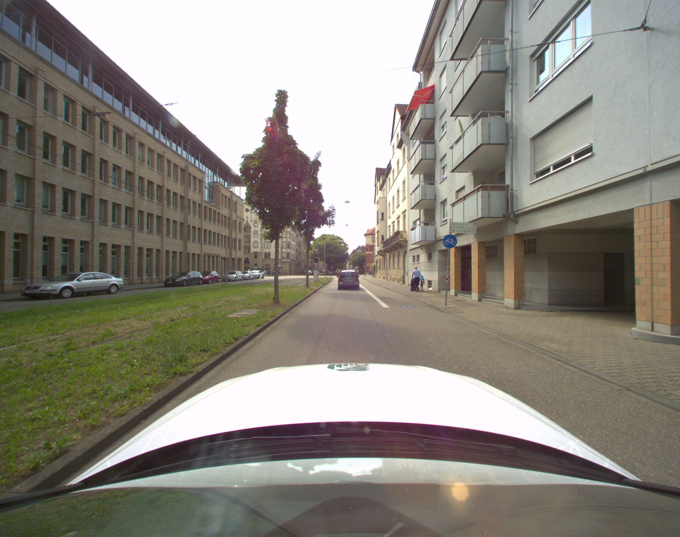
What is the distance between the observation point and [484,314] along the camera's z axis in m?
8.82

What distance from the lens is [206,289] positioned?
61.7ft

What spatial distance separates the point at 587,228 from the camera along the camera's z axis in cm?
963

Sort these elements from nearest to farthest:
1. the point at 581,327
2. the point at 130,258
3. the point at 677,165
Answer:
the point at 677,165, the point at 581,327, the point at 130,258

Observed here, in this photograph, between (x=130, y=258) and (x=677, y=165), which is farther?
(x=130, y=258)

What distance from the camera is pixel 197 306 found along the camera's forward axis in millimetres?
10171

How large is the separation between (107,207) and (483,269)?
28320 millimetres

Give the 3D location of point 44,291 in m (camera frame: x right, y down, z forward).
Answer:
(-15.44, 1.25, 13.09)

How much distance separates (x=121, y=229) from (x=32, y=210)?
6.55 meters

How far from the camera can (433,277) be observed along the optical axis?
18.1 metres

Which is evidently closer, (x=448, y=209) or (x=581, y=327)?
(x=581, y=327)

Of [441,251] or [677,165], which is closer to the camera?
[677,165]

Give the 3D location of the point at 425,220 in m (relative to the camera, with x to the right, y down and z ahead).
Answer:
(6.41, -3.68, 20.27)

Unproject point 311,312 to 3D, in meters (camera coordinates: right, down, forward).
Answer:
(-1.19, 1.61, 9.10)

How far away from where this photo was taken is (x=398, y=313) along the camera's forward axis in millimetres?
8982

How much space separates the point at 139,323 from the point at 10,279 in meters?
16.2

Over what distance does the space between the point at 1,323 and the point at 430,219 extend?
70.9 ft

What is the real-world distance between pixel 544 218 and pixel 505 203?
1.96 meters

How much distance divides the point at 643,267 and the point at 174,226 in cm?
3624

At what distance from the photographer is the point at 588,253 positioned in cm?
959

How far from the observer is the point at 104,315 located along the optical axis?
25.8 ft

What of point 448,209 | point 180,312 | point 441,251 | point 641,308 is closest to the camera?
point 641,308

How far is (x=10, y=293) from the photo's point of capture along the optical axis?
15.0 m
